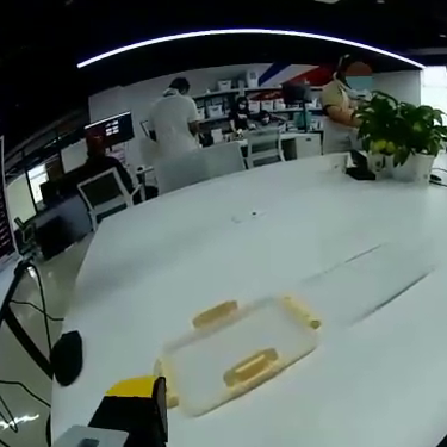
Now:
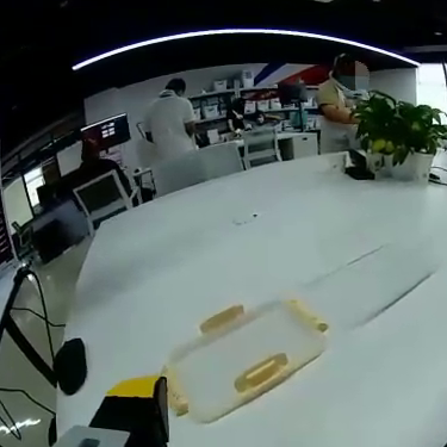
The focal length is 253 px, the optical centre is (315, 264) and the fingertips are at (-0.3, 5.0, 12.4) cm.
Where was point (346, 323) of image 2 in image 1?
[342, 319]
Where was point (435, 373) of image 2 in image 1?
[433, 373]
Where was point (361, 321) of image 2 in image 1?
[359, 317]
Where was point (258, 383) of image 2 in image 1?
[247, 377]
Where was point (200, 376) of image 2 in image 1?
[191, 370]
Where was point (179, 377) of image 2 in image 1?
[170, 370]
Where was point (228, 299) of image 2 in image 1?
[222, 296]
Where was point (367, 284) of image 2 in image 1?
[364, 282]
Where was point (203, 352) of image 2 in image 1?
[195, 347]
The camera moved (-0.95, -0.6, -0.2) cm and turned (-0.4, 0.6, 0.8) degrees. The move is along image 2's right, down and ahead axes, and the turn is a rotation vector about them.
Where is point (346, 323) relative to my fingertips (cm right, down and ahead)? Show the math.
Match in image 1: (342, 319)
Lens distortion: small
With the camera's turn undone = (342, 319) rotated by (0.4, -0.6, -0.8) degrees = (340, 317)
Parallax in x = 340 - 346 = -6 px, too small to triangulate
Depth by eye ≈ 30.3 cm
Right of the camera = (x - centre x) × depth / focal length = (346 - 315) × 30.3 / 253 = 3.7 cm
Down from the camera = (y - centre y) × depth / focal length = (323 - 264) × 30.3 / 253 = 7.1 cm
From the fingertips = (right, down, depth) - fingertips = (3.7, 7.1, 30.3) - (-0.3, 5.0, 12.4) = (4.0, 2.1, 17.9) cm
Between the fingers? no
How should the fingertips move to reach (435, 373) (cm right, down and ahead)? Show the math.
Match in image 1: (433, 373)
Lens distortion: too large to triangulate
Depth by eye ≈ 22.9 cm
Right of the camera ≈ 12.7 cm
Down from the camera ≈ 11.6 cm
From the fingertips = (right, down, depth) - fingertips = (12.7, 11.6, 22.9) - (-0.3, 5.0, 12.4) = (13.0, 6.6, 10.5) cm
Between the fingers? no
